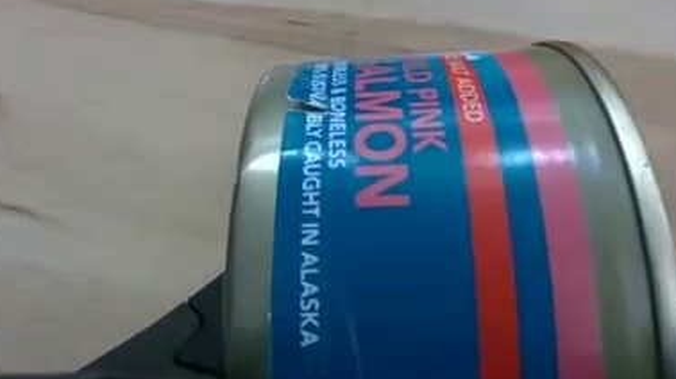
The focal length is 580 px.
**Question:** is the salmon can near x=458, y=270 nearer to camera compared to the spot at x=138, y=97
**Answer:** yes

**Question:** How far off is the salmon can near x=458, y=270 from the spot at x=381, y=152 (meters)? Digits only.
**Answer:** 0.018

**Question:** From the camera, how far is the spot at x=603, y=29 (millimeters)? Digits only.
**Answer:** 175

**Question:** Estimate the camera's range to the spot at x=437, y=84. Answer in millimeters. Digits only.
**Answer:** 82

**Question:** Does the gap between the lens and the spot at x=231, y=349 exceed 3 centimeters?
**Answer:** yes

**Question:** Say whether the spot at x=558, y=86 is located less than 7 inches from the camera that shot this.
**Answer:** yes

